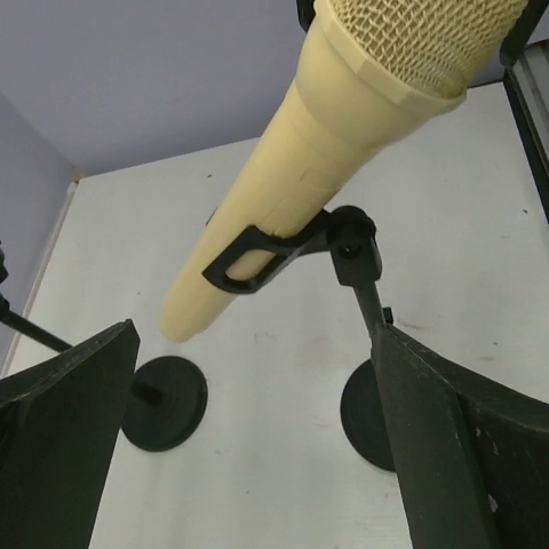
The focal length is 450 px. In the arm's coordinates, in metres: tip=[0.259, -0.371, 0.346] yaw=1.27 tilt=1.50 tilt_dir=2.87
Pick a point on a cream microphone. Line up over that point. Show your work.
Cream microphone: pixel (386, 65)
Spot straight below the gripper: (396, 498)
Gap right in the picture ~ 0.058 m, after correcting for the viewing angle (in raw pixels, the point is left of the landing spot)
Gap up in the picture ~ 0.036 m
Picture right, in the arm's axes = (cos(yaw), sin(yaw)) = (cos(1.27), sin(1.27)) = (0.296, 0.955)
Picture up, in the arm's axes = (-sin(yaw), cos(yaw)) = (-0.955, 0.296)
Move = gap right * picture right + gap up * picture up = 0.058 * (0.296, 0.955) + 0.036 * (-0.955, 0.296) = (-0.017, 0.066) m
Goal = tip + move = (0.259, -0.371) + (-0.017, 0.066) = (0.242, -0.305) m
Length of the move = sqrt((-0.017)**2 + 0.066**2) = 0.068 m
Lined up to begin with (within 0.02 m)? 0.068 >= 0.02, so no
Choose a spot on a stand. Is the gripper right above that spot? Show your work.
Stand: pixel (344, 231)
Spot straight below the gripper: (396, 498)
Gap right in the picture ~ 0.030 m, after correcting for the viewing angle (in raw pixels, the point is left of the landing spot)
Gap up in the picture ~ 0.059 m
Picture right, in the arm's axes = (cos(yaw), sin(yaw)) = (cos(1.27), sin(1.27)) = (0.296, 0.955)
Picture up, in the arm's axes = (-sin(yaw), cos(yaw)) = (-0.955, 0.296)
Move = gap right * picture right + gap up * picture up = 0.030 * (0.296, 0.955) + 0.059 * (-0.955, 0.296) = (-0.047, 0.046) m
Goal = tip + move = (0.259, -0.371) + (-0.047, 0.046) = (0.212, -0.325) m
Length of the move = sqrt((-0.047)**2 + 0.046**2) = 0.066 m
Lined up (within 0.02 m)? 0.066 >= 0.02, so no
